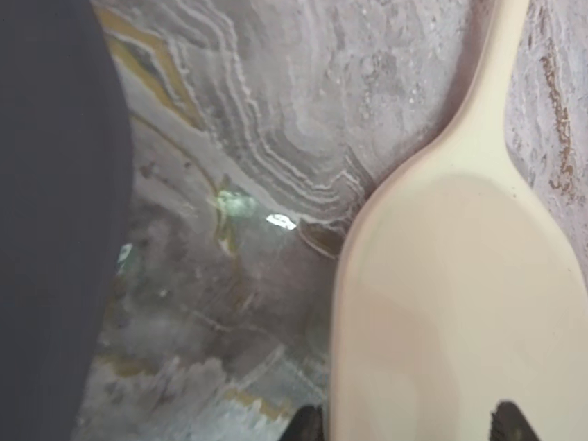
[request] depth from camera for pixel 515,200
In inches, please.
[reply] 5.4 in.
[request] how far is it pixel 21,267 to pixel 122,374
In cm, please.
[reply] 2.5 cm.
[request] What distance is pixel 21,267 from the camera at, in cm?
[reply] 8.3 cm.
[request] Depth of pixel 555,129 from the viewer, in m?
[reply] 0.163 m.
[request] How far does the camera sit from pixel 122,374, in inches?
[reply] 3.8 in.
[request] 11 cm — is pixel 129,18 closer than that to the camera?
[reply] Yep.
